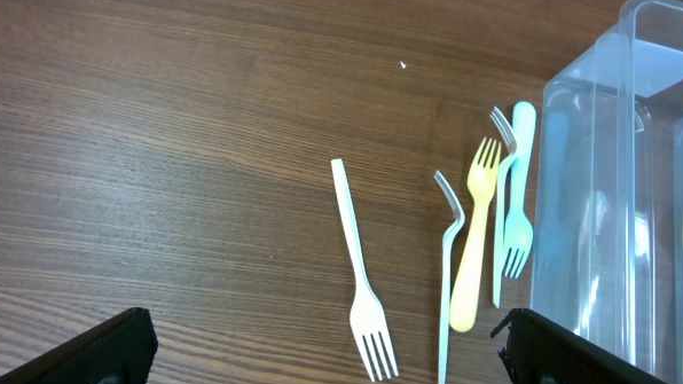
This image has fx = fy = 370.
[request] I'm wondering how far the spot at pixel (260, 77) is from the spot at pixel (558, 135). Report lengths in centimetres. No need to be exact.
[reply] 27 centimeters
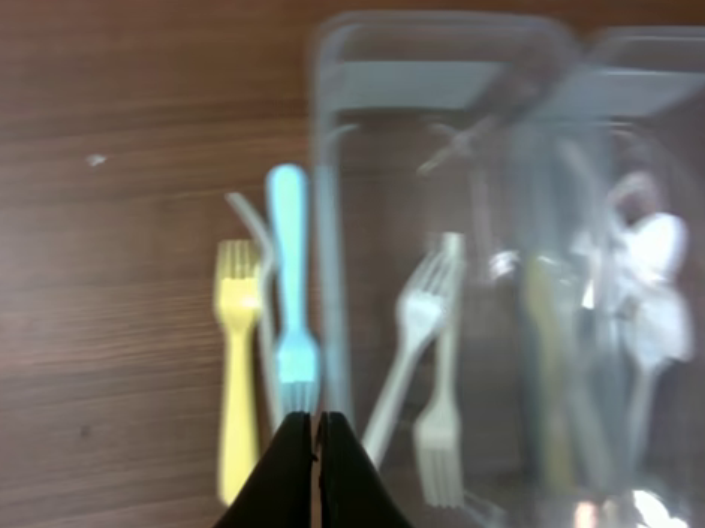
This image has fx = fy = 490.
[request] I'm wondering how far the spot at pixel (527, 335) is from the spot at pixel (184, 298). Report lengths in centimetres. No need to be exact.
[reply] 23 centimeters
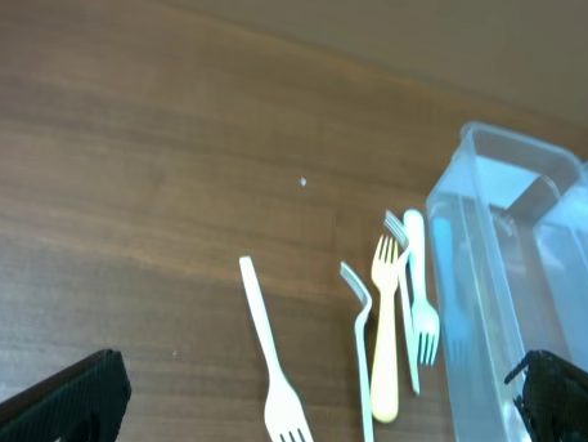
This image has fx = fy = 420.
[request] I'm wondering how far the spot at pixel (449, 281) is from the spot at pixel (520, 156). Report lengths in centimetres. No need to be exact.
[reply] 15 centimeters
